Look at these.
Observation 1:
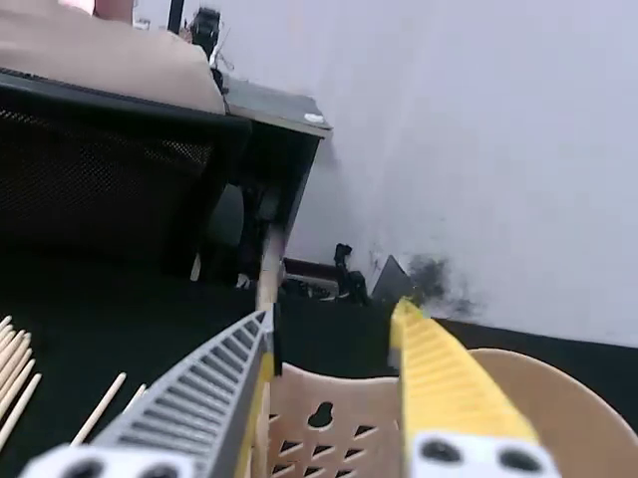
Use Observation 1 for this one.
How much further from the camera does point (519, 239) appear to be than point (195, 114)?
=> 671mm.
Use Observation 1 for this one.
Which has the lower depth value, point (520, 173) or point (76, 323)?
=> Point (76, 323).
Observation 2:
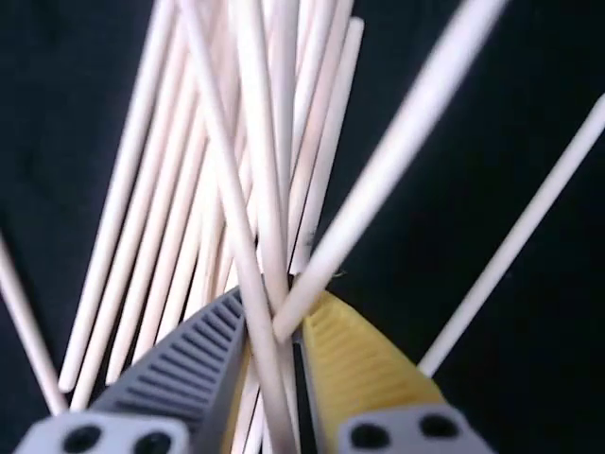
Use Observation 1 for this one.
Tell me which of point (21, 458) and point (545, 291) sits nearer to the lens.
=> Point (21, 458).
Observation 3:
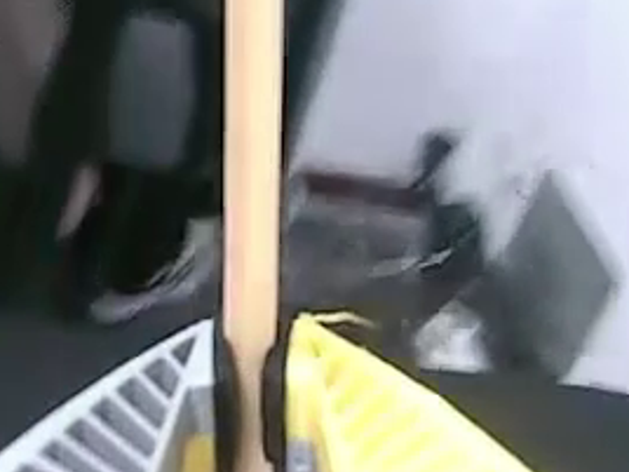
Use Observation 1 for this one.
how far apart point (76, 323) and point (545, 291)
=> 966mm.
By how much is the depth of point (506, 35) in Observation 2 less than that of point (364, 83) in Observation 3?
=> 1959mm.
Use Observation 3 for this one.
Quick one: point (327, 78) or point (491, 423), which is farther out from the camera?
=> Point (327, 78).
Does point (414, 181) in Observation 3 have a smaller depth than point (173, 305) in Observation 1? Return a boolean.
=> False
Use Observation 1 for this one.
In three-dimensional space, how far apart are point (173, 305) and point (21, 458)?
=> 188mm.
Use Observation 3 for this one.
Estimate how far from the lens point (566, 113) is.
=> 1695mm.
